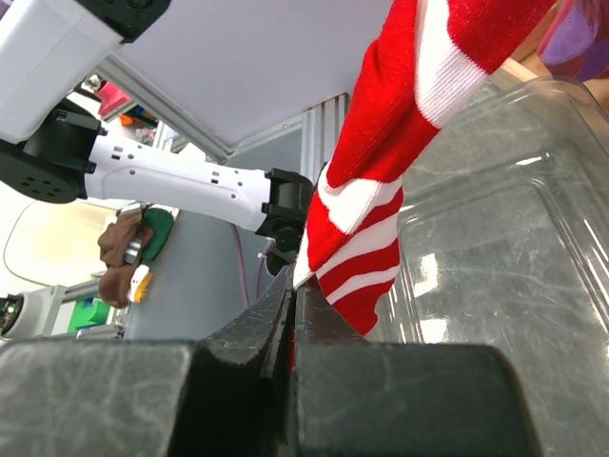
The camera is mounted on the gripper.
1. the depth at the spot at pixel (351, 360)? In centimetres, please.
3.3 cm
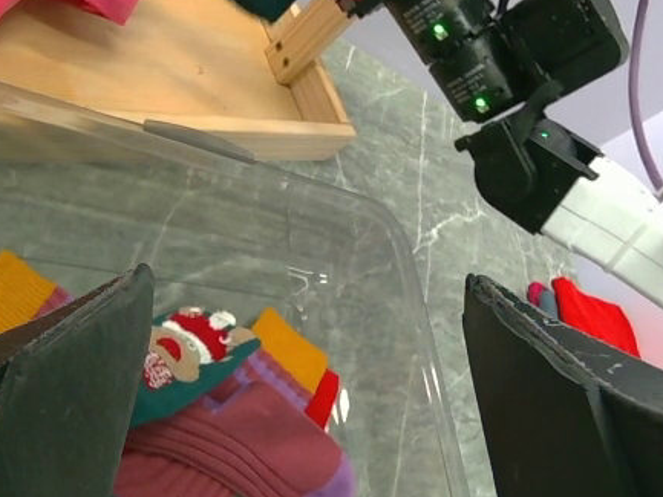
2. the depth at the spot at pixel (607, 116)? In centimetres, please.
100.9 cm
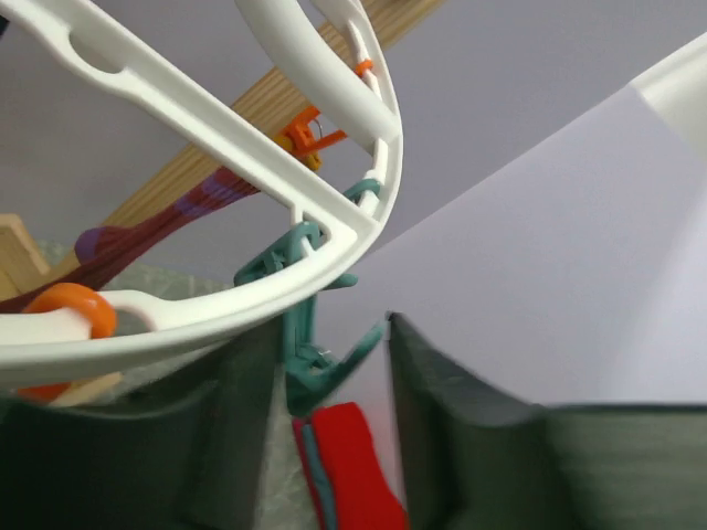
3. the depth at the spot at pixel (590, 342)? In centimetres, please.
80.3 cm
